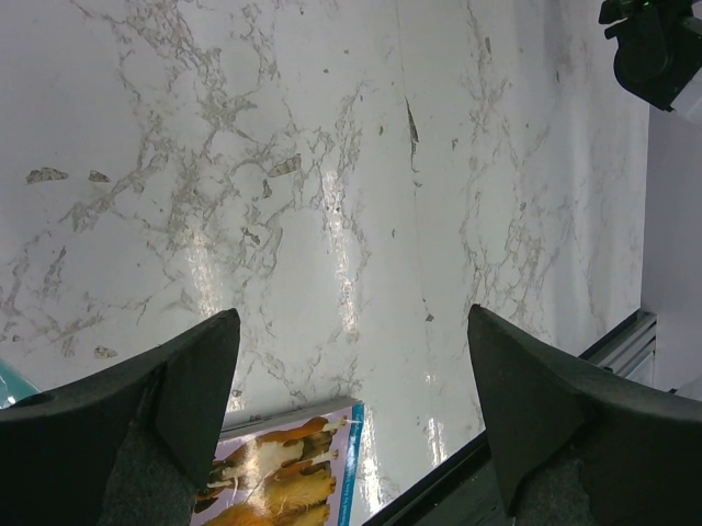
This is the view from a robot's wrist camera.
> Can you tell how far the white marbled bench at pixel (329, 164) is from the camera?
Around 0.296 metres.
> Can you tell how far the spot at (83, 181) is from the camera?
Around 0.208 metres.
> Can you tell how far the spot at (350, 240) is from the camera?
Around 0.315 metres.
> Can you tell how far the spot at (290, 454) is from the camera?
Around 0.287 metres.
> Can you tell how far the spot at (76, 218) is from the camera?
Around 0.208 metres.
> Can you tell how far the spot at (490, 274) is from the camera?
Around 0.430 metres.
